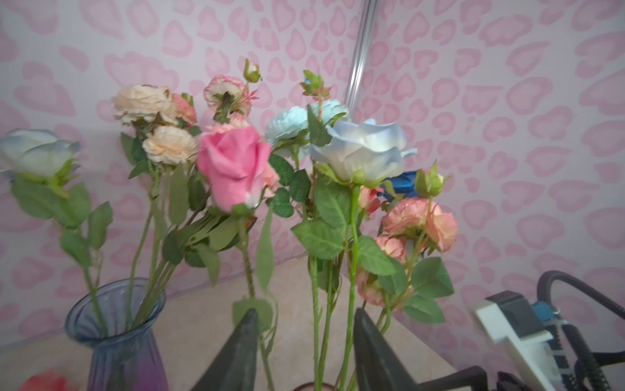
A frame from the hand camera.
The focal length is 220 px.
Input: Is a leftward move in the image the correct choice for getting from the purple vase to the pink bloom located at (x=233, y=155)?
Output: No
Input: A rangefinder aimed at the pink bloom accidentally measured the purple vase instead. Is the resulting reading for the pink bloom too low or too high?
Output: Too high
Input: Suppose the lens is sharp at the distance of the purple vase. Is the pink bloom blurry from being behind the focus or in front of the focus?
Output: In front of the focus
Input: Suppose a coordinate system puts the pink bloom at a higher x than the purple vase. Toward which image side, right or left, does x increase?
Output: Right
